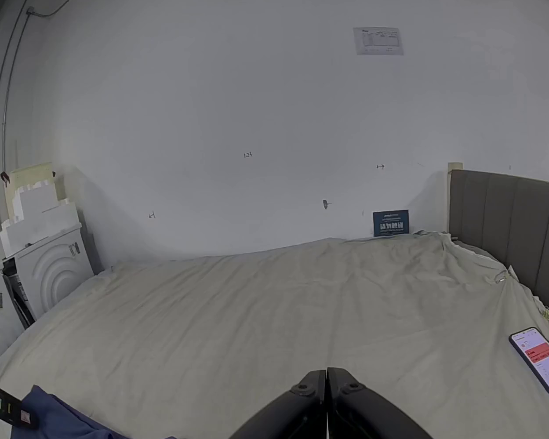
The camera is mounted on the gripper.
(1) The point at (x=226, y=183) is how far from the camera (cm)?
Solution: 125.5
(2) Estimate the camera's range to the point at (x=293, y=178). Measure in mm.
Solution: 1178
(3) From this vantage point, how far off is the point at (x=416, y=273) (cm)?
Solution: 64.7
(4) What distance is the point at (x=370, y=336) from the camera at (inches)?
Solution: 17.6
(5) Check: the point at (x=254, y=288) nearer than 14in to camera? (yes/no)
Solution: No
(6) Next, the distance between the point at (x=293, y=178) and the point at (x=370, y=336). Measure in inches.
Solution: 33.7
